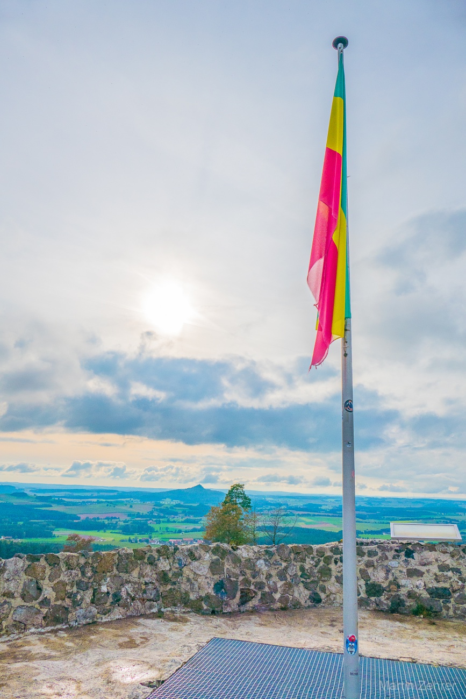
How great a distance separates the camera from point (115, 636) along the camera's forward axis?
22.3 feet

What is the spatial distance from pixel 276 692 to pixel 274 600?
363 centimetres

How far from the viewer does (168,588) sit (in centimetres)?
816

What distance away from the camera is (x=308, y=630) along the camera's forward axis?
7.26 m

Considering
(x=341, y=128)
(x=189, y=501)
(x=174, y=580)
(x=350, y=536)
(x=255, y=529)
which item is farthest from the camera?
(x=189, y=501)

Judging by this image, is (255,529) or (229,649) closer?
(229,649)

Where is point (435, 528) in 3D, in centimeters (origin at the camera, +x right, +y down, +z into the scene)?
(403, 356, 925)

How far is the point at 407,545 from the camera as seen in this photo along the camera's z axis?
8.84 meters

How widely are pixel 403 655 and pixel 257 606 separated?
2.92 meters

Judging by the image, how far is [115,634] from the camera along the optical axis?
6879 millimetres

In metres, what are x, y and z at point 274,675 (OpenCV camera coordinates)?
(0.48, 3.77, 5.39)

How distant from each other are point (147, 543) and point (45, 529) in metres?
29.7

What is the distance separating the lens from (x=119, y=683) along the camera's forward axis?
512 cm

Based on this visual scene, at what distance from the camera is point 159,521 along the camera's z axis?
52.6m

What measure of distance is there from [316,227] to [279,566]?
6478mm

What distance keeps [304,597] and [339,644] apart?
6.67ft

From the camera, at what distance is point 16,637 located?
6.73 metres

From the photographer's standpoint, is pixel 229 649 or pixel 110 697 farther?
pixel 229 649

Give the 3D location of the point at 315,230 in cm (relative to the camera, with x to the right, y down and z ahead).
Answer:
(95, -136, 535)

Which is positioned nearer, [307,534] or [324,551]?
[324,551]

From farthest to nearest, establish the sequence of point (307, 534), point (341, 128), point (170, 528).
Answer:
point (170, 528)
point (307, 534)
point (341, 128)

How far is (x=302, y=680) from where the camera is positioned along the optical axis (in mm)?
5230

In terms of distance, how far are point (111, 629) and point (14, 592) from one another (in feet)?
5.27
